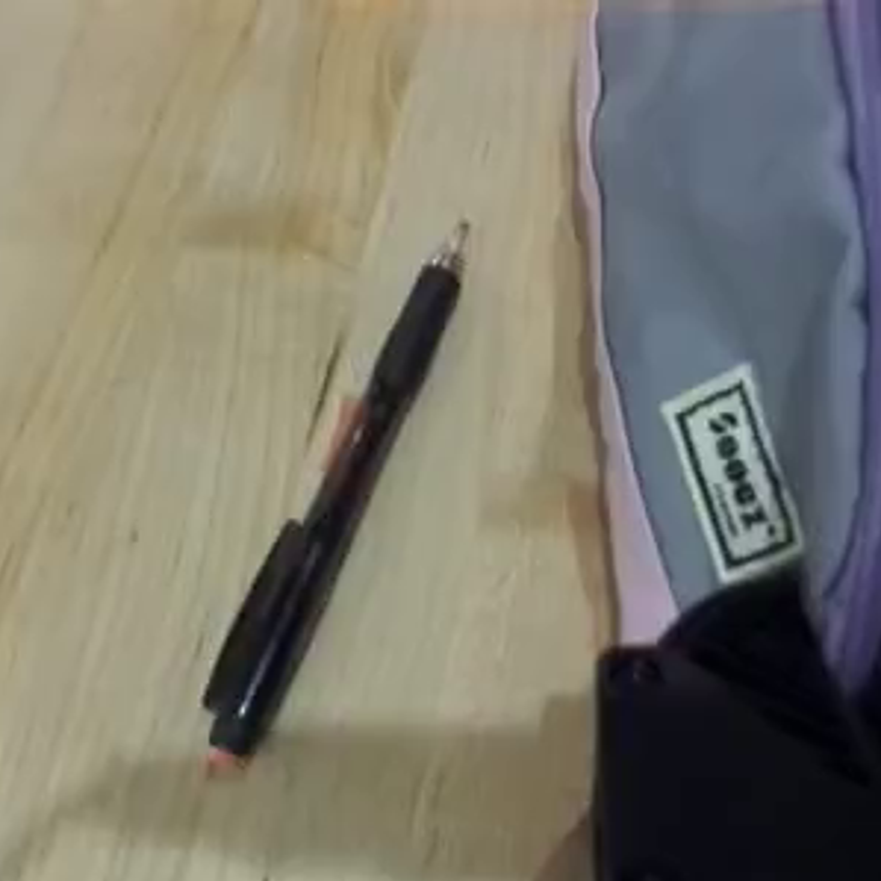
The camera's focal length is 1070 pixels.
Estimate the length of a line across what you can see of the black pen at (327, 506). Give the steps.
Physical size ≈ 14.5 cm
Endpoints: (209, 769), (448, 237)
Size in the image = √((448 - 209)² + (769 - 237)²) = 583 px
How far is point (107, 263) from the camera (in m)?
0.274
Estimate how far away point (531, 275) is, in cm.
28.1
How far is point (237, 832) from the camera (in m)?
0.233
